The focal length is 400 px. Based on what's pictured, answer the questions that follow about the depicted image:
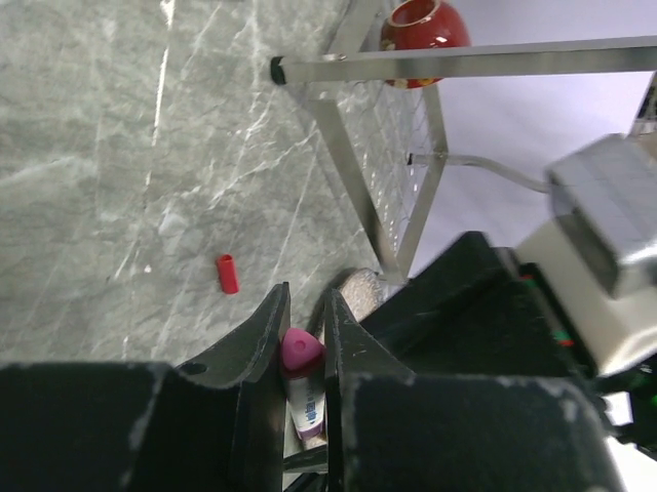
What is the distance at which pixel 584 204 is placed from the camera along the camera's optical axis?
0.118 meters

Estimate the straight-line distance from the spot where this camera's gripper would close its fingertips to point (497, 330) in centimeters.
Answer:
7.7

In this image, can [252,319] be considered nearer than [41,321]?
Yes

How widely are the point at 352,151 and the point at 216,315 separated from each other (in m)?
0.208

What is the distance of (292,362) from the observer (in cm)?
11.3

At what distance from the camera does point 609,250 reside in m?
0.113

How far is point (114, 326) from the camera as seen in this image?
235 mm

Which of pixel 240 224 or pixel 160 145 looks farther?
pixel 240 224

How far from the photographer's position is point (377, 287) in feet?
2.033

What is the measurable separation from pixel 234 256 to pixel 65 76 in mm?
172

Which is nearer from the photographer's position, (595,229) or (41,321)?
(595,229)

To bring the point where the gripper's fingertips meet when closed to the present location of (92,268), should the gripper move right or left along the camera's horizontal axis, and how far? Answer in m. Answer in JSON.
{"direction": "left", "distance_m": 0.122}

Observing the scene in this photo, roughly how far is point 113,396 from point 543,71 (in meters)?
0.324

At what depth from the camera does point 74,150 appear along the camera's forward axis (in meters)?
0.201

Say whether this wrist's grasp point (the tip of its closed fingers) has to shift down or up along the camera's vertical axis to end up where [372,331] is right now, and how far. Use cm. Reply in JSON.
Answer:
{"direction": "down", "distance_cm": 2.0}

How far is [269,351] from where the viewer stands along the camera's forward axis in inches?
3.43

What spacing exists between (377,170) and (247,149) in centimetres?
32.4

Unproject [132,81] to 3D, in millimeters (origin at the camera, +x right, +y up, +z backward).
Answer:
(-110, 95, -227)

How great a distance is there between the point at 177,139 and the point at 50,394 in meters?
0.254

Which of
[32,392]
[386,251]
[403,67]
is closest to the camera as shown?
[32,392]

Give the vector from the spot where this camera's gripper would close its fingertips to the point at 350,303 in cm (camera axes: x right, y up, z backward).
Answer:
(3.7, -5.7, -39.3)

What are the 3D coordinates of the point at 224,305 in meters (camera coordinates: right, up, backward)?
(-0.083, -0.046, -0.325)

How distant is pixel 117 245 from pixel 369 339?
0.189 meters

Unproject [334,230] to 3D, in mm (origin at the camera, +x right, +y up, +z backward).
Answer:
(9, 23, -501)

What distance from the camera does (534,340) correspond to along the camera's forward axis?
148 mm

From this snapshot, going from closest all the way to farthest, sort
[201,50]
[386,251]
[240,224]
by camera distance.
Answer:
[201,50] → [240,224] → [386,251]

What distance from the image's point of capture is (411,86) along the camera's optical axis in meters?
0.490
